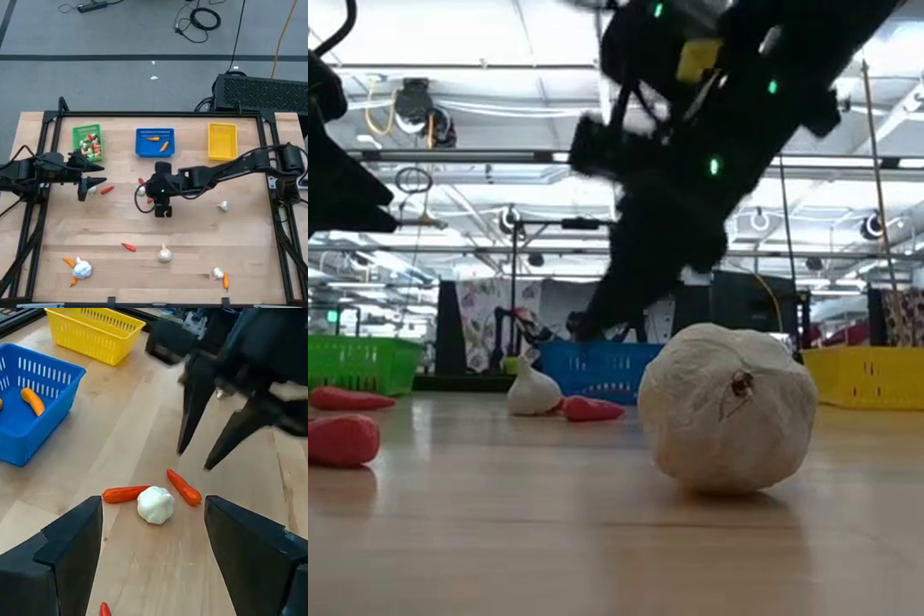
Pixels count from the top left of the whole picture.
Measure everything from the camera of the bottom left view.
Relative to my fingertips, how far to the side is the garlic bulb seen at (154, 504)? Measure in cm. Right by 1.4 centimetres.
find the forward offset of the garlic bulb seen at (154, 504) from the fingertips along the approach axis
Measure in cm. 13.9 centimetres.
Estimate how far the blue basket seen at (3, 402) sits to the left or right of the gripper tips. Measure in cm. Left by 17.0 centimetres.
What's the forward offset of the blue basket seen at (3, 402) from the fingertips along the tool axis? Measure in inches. 10.3 inches.
